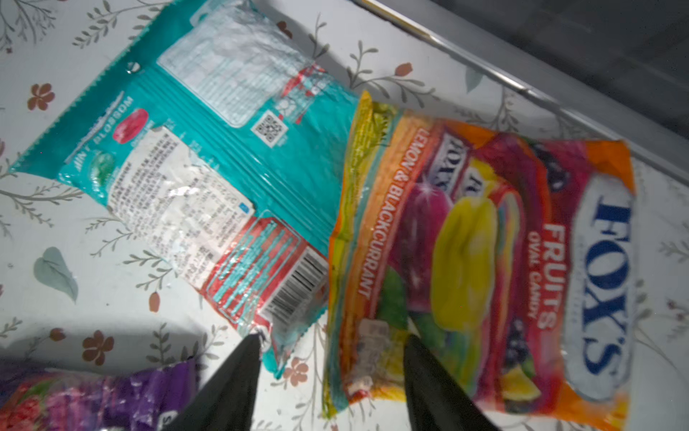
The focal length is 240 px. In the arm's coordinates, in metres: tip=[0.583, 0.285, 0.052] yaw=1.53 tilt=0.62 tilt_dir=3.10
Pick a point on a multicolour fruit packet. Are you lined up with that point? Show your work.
Multicolour fruit packet: at (484, 238)
Going straight down, the gripper lands at: (328, 341)
Offset right in the picture ≈ 0.065 m
Offset up in the picture ≈ 0.040 m
Picture right, in the arm's axes = (cos(yaw), sin(yaw)) = (cos(1.53), sin(1.53)) = (0.041, 0.999)
Picture up, in the arm's axes = (-sin(yaw), cos(yaw)) = (-0.999, 0.041)
Move = offset right × picture right + offset up × picture up = 0.065 × (0.041, 0.999) + 0.040 × (-0.999, 0.041) = (-0.037, 0.067) m
Goal = tip + move = (0.583, 0.285) + (-0.037, 0.067) = (0.546, 0.352) m
Distance to move = √((-0.037)² + 0.067²) = 0.077 m
Lined up (within 0.02 m)? 0.077 ≥ 0.02, so no
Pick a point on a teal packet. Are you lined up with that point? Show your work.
Teal packet: at (199, 139)
Going straight down, the gripper lands at: (328, 341)
Offset right in the picture ≈ -0.058 m
Offset up in the picture ≈ 0.082 m
Picture right, in the arm's axes = (cos(yaw), sin(yaw)) = (cos(1.53), sin(1.53)) = (0.041, 0.999)
Picture up, in the arm's axes = (-sin(yaw), cos(yaw)) = (-0.999, 0.041)
Move = offset right × picture right + offset up × picture up = -0.058 × (0.041, 0.999) + 0.082 × (-0.999, 0.041) = (-0.084, -0.055) m
Goal = tip + move = (0.583, 0.285) + (-0.084, -0.055) = (0.499, 0.230) m
Distance to move = √((-0.084)² + (-0.055)²) = 0.100 m
Lined up (within 0.02 m)? 0.100 ≥ 0.02, so no
